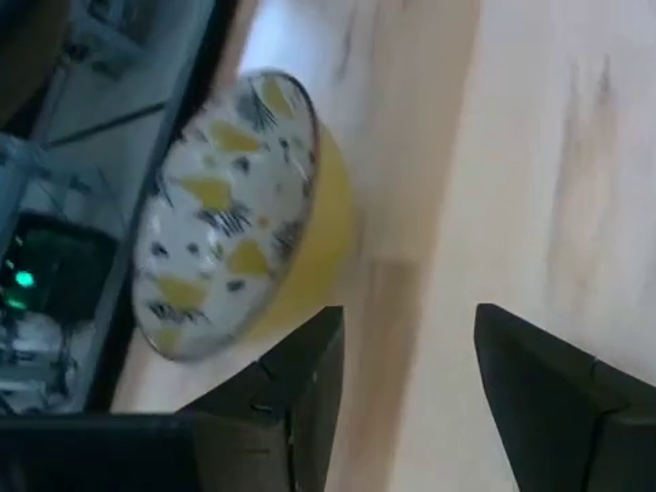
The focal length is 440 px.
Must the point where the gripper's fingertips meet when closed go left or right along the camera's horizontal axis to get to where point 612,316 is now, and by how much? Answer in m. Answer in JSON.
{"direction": "right", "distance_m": 0.061}

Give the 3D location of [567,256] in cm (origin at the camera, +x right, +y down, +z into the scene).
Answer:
(7.7, 0.3, 13.4)

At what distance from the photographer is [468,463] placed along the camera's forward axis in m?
0.136

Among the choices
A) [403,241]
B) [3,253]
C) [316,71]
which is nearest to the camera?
[403,241]

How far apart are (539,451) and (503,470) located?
0.068 meters

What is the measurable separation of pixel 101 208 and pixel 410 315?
314.2 centimetres

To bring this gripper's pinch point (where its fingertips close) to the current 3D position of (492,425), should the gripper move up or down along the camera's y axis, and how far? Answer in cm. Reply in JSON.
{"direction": "down", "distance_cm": 3.7}

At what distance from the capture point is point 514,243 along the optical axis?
0.147 m

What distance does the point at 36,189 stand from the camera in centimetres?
311.7

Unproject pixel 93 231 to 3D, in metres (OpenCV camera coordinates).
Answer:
(-1.400, -0.086, 2.809)

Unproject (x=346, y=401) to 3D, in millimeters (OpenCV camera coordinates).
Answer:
(8, 62, 177)

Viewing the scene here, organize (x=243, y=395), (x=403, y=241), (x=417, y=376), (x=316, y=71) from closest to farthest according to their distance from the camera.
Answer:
(x=243, y=395), (x=417, y=376), (x=403, y=241), (x=316, y=71)

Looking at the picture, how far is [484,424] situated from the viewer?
0.447 feet

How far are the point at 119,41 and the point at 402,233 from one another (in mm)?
3876

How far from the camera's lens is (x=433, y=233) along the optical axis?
0.563 ft

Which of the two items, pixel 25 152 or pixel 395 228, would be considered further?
pixel 25 152

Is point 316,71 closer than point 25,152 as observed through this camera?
Yes

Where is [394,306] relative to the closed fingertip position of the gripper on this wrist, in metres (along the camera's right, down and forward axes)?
(0.005, 0.004, 0.067)

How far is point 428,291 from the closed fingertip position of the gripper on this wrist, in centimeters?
6.0

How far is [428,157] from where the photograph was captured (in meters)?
0.186

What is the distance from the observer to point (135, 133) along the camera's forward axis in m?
2.964

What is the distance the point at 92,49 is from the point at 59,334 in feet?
7.372

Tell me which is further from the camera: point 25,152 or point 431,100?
point 25,152

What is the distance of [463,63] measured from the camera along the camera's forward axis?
18.8 cm

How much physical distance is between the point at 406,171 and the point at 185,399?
177 mm

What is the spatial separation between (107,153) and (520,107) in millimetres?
3451

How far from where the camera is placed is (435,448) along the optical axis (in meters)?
0.145
